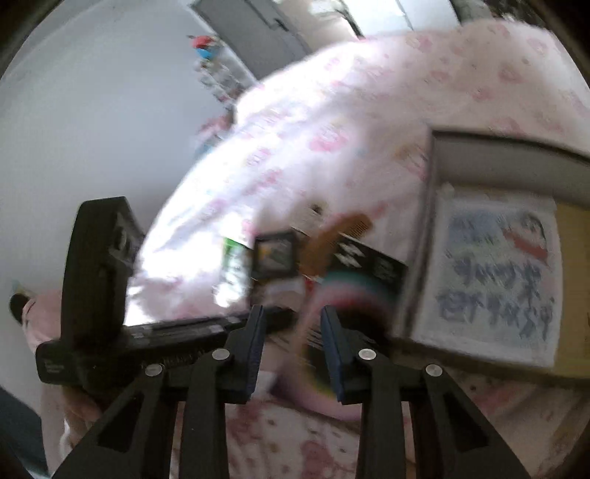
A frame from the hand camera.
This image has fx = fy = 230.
Report the depth value at the surface at (294, 220). (Unit: m) Digits only.
0.41
How far is the surface at (145, 180) from me, looking through this camera in m? Digits only.
1.64
Along the viewing direction, how far away is the surface at (290, 60) in m? Digits only.
1.72
Estimate depth: the surface at (324, 90). (Unit: m) Digits only.
0.63
Estimate depth: the surface at (139, 118). (Unit: m) Digits only.
1.43
Report the point-to-point distance between the surface at (139, 118) and the surface at (117, 255). (Unit: m) Digits only.
2.18
